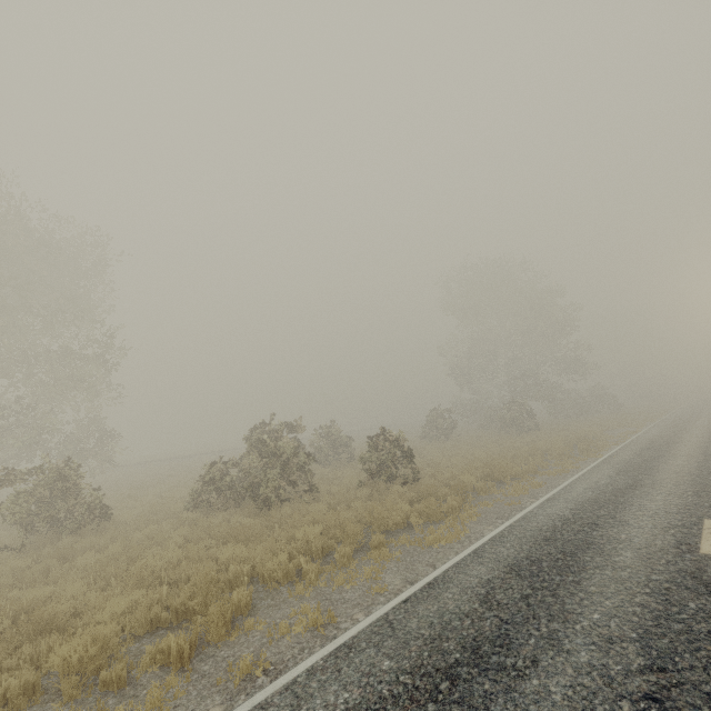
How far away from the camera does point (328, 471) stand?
1977 centimetres

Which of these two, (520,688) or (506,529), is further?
(506,529)

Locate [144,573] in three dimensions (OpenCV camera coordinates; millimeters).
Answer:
(-4566, 4735, 7711)

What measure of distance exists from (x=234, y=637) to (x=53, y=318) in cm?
2018

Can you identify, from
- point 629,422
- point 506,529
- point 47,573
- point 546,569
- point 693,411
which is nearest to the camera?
point 546,569

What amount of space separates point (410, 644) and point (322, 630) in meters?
1.44

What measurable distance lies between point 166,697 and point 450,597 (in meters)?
4.10

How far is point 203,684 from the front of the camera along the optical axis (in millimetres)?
4621

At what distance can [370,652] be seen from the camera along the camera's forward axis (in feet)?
15.0

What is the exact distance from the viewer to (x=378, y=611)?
5.58 m

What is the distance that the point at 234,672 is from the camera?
4785 millimetres

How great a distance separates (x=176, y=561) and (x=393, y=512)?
5729 millimetres

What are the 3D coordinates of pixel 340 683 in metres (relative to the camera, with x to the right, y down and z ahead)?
(-0.17, 3.78, 4.10)

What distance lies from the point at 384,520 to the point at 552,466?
9.97 meters

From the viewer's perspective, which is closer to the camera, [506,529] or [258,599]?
[258,599]

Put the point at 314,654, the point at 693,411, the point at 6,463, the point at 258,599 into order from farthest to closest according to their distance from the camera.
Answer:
1. the point at 693,411
2. the point at 6,463
3. the point at 258,599
4. the point at 314,654

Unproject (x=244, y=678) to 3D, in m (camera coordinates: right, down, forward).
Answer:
(-1.45, 4.23, 4.66)

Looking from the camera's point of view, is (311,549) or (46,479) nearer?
(311,549)

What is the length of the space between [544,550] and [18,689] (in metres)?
8.44

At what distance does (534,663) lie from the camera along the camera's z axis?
3971 mm

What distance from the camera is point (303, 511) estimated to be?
11539 millimetres
